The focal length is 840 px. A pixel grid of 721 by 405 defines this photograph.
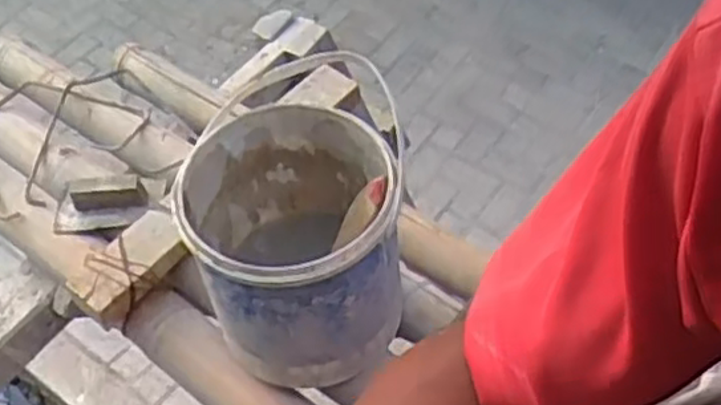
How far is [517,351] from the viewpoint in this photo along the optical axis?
37.2 cm

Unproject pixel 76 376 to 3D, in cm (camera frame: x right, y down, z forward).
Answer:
(-75.0, 45.9, 223.1)

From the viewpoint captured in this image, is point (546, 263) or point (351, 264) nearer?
point (546, 263)

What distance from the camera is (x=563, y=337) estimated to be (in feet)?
1.155

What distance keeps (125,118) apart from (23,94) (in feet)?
0.430

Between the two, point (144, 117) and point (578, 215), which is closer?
point (578, 215)

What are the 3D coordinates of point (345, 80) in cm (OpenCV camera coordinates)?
(-1.5, -12.8, 88.2)

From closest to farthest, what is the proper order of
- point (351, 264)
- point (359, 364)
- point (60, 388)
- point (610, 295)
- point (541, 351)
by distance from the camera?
point (610, 295) → point (541, 351) → point (351, 264) → point (359, 364) → point (60, 388)

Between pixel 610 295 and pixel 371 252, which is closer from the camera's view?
pixel 610 295

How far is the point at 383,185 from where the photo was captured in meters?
0.680

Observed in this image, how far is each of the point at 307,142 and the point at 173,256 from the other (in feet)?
0.588

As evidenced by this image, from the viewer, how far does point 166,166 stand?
898 millimetres

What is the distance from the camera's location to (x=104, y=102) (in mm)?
961

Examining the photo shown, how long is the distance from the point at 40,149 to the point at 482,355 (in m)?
0.681

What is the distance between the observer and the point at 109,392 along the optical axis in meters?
2.188

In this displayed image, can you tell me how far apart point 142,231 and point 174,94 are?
0.772 feet

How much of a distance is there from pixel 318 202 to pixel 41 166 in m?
0.334

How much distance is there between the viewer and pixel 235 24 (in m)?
2.708

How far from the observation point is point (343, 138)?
717 mm

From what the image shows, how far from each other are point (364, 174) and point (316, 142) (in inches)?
1.99

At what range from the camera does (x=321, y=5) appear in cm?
276.7

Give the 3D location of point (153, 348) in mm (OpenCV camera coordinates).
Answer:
(-199, 140, 811)

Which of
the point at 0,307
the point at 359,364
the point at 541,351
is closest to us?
the point at 541,351
